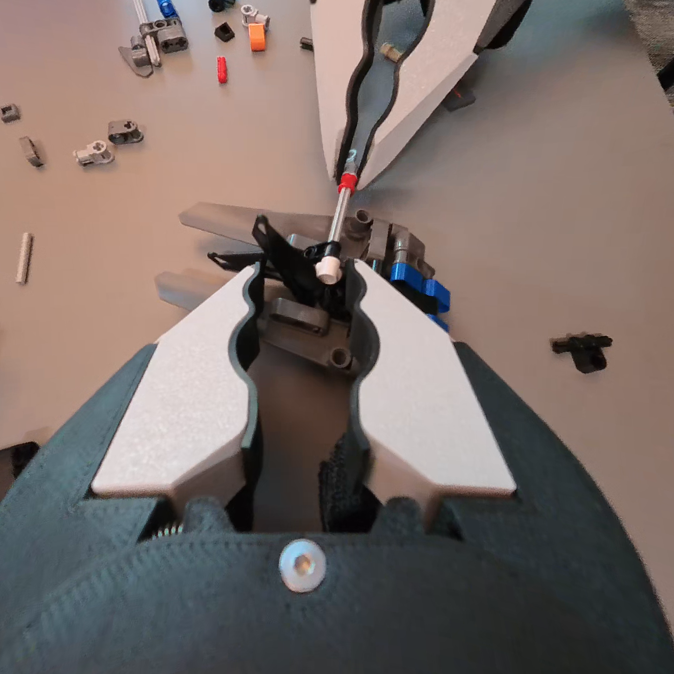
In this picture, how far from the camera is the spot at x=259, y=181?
176 millimeters.

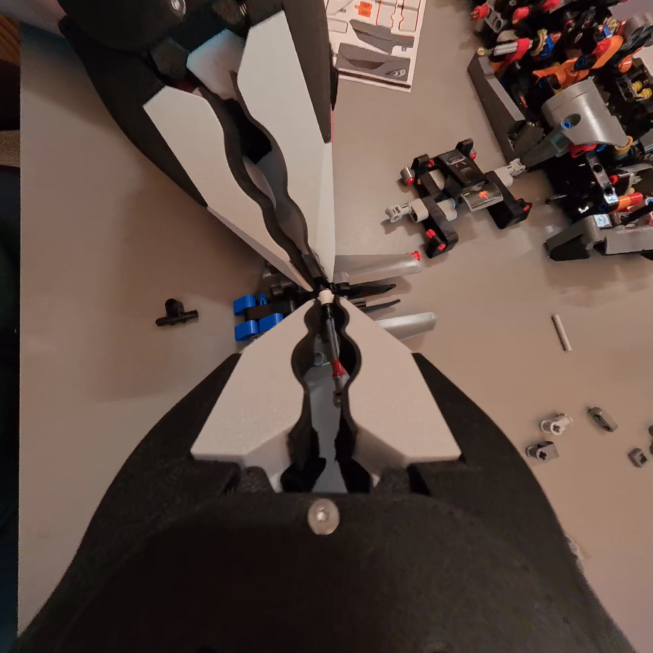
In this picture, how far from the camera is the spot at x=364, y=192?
193 millimeters.

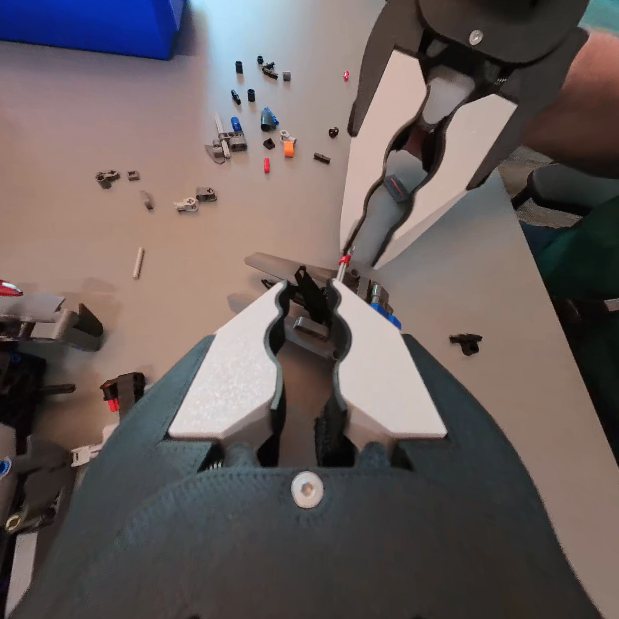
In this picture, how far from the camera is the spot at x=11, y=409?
129 millimeters.

